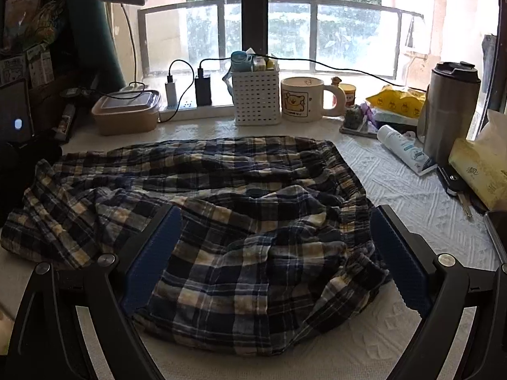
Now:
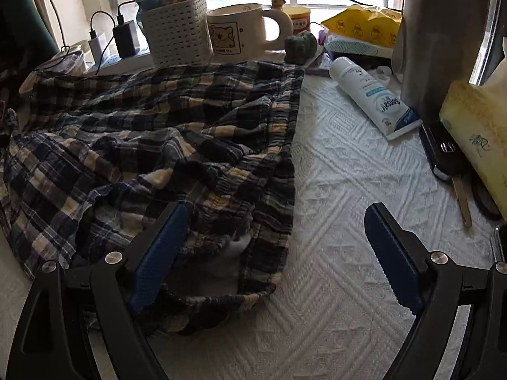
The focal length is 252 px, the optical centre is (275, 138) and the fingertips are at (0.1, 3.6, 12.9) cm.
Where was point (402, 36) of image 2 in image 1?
[425, 112]
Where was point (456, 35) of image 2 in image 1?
[459, 110]
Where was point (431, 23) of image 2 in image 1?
[444, 105]
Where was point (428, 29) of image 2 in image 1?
[442, 109]
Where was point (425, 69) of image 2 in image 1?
[440, 133]
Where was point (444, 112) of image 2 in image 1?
[451, 157]
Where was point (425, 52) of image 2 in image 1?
[440, 123]
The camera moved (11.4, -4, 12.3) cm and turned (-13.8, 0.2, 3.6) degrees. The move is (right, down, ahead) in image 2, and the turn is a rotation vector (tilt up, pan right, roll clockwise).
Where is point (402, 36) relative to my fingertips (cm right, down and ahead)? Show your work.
Same point in image 1: (425, 112)
Lens distortion: too large to triangulate
Depth by eye ≈ 23.8 cm
Right of the camera ≈ 14.1 cm
Down from the camera ≈ -11.4 cm
From the fingertips = (right, down, depth) - fingertips = (14.1, -11.4, 23.8) - (0.1, 3.6, 12.9) = (14.0, -15.0, 10.9) cm
Between the fingers? no
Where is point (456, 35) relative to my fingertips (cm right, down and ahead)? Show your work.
Same point in image 1: (459, 110)
Lens distortion: too large to triangulate
Depth by eye ≈ 16.5 cm
Right of the camera ≈ 15.8 cm
Down from the camera ≈ -9.1 cm
From the fingertips = (right, down, depth) - fingertips = (15.8, -9.1, 16.5) - (0.1, 3.6, 12.9) = (15.7, -12.7, 3.6) cm
Between the fingers? no
